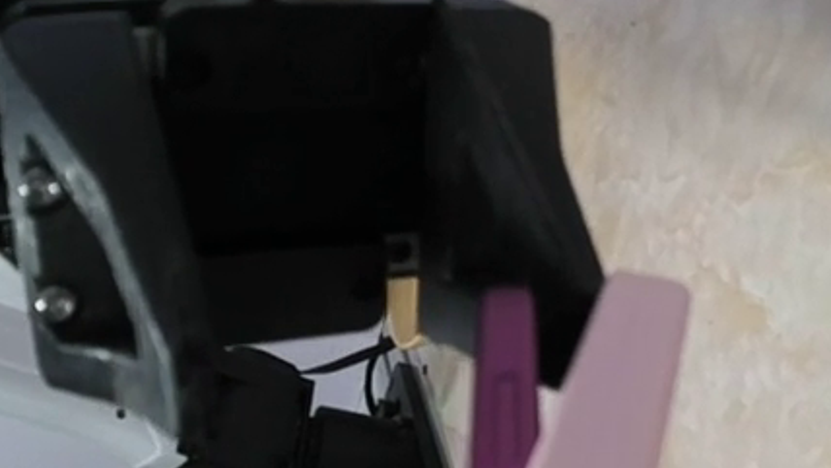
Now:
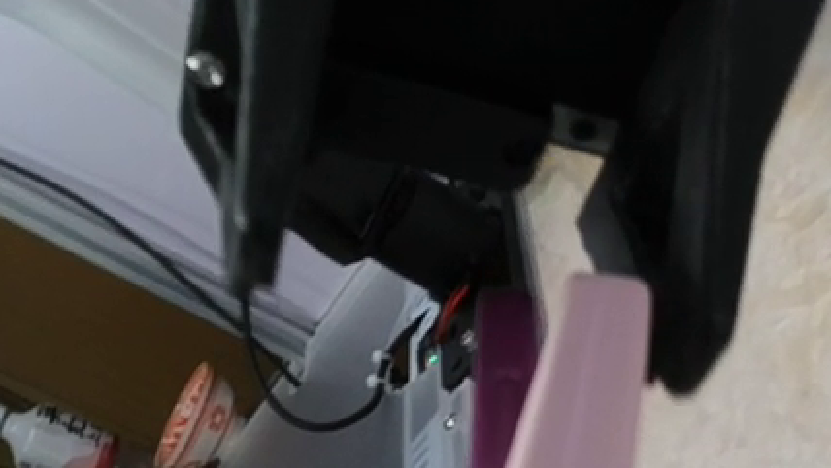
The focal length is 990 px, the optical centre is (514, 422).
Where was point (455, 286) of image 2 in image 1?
out of view
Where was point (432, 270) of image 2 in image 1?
out of view
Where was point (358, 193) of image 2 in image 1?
[266, 452]
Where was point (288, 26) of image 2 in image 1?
moved
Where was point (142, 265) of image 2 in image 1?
out of view
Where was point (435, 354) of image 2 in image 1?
out of view
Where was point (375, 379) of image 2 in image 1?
out of view
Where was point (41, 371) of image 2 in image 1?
out of view
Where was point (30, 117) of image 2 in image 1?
out of view
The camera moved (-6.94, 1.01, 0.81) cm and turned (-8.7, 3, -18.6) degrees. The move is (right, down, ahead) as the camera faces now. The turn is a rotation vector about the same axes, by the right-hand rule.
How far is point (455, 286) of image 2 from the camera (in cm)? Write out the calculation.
In image 1: out of view, so can't triangulate
Estimated depth ~ 58.8 cm
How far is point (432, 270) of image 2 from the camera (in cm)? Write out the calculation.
In image 1: out of view, so can't triangulate
Estimated depth ~ 58.2 cm
